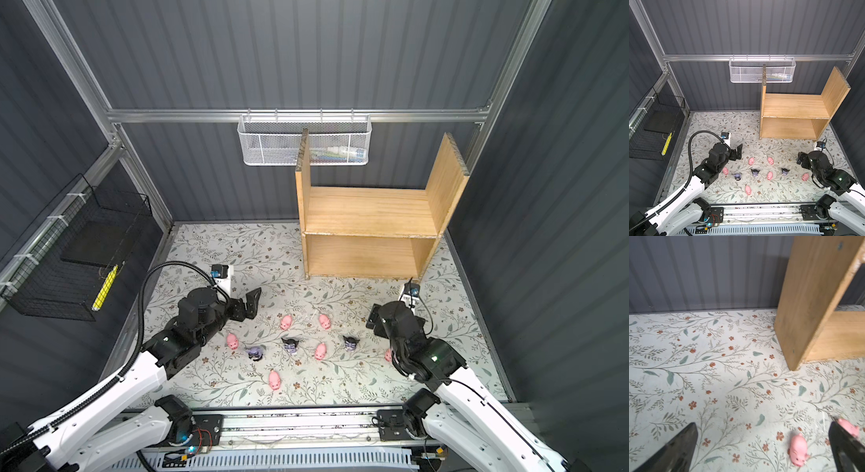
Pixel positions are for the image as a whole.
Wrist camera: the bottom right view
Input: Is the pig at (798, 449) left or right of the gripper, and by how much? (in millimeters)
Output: right: 68
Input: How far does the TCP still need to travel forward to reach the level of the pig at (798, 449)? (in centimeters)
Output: 8.3
